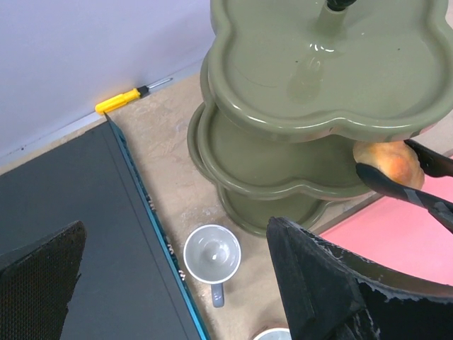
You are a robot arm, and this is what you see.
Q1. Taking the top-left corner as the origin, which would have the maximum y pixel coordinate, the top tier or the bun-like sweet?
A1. the bun-like sweet

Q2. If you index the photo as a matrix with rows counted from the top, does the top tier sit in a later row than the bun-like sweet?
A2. no

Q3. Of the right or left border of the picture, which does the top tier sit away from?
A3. left

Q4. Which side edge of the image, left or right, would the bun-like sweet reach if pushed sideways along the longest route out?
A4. left

